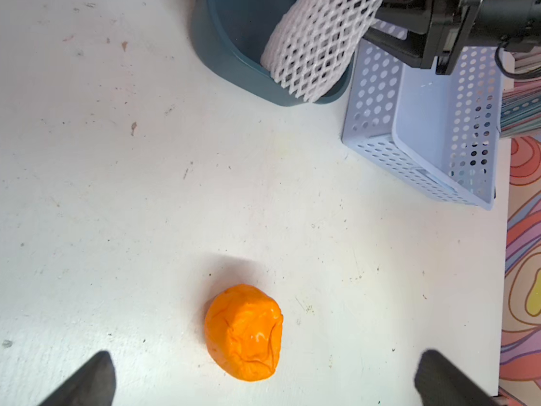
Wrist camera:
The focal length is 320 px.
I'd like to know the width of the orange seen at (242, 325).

Just about 2.6 in.

